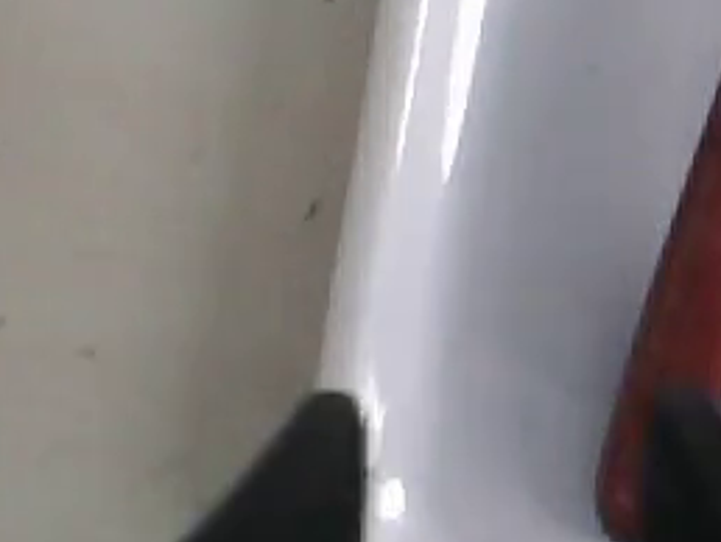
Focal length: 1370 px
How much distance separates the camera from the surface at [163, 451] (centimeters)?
23.1 centimetres
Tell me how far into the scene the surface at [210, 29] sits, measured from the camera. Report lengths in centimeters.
22.3 centimetres
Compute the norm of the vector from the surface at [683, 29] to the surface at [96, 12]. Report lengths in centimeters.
9.5 centimetres
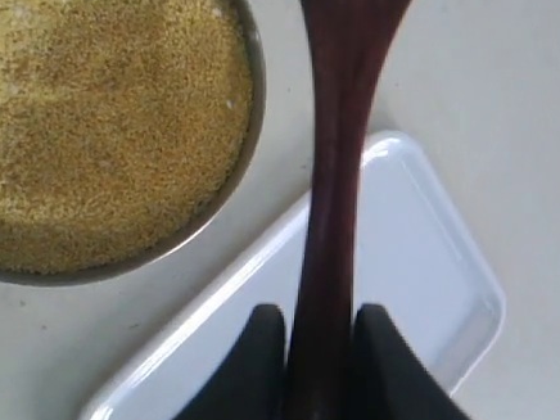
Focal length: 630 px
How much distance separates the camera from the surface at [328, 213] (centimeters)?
10.1 centimetres
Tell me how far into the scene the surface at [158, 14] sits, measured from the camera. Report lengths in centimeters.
25.3 centimetres
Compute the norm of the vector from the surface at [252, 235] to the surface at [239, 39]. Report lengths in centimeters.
12.9 centimetres
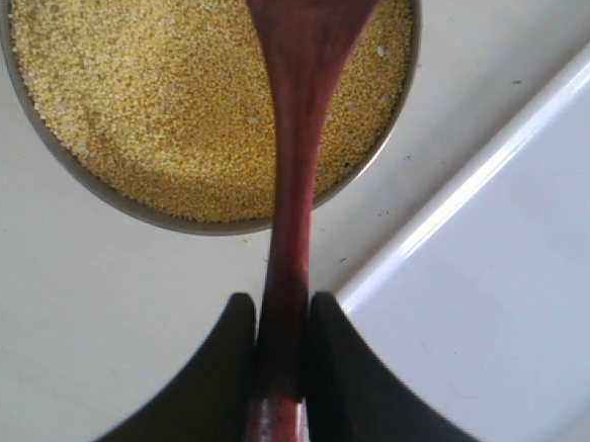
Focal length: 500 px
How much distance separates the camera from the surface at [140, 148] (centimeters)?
19.5 centimetres
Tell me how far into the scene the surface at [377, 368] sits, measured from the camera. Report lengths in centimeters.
8.8 centimetres
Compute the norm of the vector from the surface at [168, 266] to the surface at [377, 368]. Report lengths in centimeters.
20.8 centimetres
